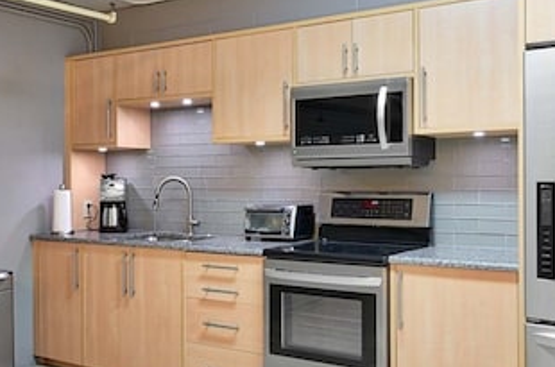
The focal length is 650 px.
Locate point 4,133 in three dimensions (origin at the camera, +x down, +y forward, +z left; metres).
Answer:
(-0.35, 4.76, 1.91)

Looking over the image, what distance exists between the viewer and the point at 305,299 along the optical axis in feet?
11.7

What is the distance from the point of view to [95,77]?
497 cm

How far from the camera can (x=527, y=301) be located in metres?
2.72

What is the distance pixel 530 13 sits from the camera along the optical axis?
2.75 meters

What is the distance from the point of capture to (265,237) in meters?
4.20

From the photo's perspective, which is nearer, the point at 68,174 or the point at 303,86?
the point at 303,86

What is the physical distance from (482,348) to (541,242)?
2.08 ft

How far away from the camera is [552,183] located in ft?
8.64

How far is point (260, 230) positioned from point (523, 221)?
190 cm

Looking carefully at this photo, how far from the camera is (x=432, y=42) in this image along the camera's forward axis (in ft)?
11.2

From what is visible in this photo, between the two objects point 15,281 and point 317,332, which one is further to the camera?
point 15,281

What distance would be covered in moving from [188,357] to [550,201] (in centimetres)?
241

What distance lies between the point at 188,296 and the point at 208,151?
45.7 inches

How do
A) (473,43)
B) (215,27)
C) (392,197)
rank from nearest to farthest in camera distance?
(473,43) → (392,197) → (215,27)

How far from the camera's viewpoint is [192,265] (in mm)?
4044

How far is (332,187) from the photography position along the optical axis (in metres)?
4.15

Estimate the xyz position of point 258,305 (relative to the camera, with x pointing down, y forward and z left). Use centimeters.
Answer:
(70, 376, 10)

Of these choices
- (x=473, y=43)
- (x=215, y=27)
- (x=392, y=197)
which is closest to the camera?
(x=473, y=43)

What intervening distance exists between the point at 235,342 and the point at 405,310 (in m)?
1.13

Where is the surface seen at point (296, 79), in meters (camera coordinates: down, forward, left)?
(-0.62, 3.89, -0.12)

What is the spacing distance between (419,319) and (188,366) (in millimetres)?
1598

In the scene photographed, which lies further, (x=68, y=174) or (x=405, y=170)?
(x=68, y=174)
